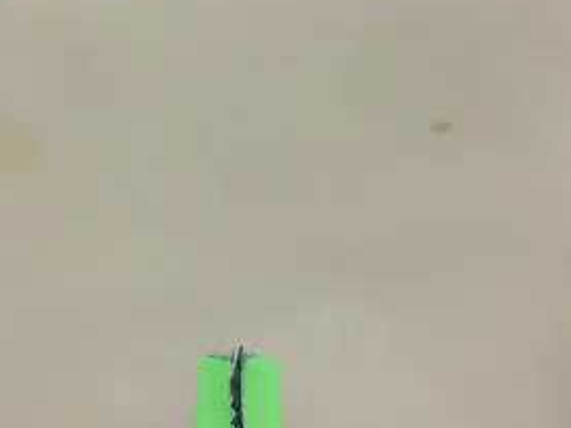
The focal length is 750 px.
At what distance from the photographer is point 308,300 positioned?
51.3 cm

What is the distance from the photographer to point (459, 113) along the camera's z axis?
58.0 cm

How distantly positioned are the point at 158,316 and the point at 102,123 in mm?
157

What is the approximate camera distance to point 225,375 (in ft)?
0.46

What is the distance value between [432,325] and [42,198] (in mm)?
293

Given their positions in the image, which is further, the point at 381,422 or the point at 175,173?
the point at 175,173

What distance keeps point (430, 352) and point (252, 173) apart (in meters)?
0.18

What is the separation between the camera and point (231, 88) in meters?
0.57

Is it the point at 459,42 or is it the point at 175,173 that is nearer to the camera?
the point at 175,173

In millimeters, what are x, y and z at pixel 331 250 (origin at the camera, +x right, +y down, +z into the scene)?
(32, 25, 528)

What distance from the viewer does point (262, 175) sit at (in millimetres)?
548

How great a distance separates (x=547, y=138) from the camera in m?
0.58

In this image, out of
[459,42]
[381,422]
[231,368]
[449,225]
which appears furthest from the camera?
[459,42]

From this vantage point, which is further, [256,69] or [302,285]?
[256,69]

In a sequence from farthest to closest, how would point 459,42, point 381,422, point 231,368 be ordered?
point 459,42 > point 381,422 > point 231,368

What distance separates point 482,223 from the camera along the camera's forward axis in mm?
544

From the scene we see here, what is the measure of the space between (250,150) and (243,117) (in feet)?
0.10

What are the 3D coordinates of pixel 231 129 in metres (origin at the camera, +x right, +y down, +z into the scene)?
(-0.040, -0.063, 0.560)

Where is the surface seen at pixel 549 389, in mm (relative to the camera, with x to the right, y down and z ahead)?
(186, 122, 498)

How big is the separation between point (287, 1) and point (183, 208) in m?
0.21

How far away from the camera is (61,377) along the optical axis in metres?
0.48

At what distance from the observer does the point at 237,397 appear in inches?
5.24

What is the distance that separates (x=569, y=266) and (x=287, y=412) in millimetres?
234
